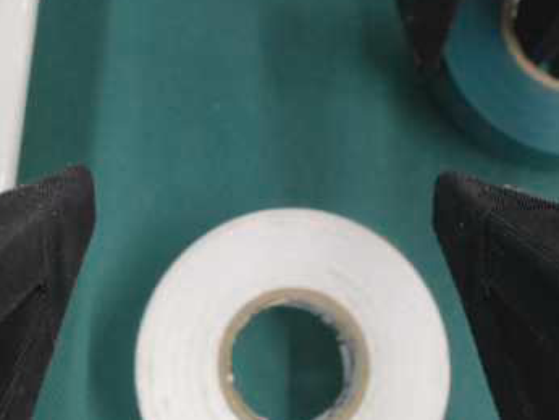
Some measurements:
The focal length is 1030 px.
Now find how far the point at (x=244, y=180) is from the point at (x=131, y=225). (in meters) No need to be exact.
About 0.03 meters apart.

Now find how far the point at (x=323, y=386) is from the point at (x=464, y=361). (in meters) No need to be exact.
About 0.04 meters apart.

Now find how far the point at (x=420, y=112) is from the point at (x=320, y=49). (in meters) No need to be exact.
About 0.03 meters apart.

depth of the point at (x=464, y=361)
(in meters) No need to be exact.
0.27 meters from the camera.

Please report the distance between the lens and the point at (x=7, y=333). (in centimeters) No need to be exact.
The camera is 14 centimeters from the point at (x=7, y=333).

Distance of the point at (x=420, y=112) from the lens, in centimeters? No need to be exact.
Looks like 28 centimeters.

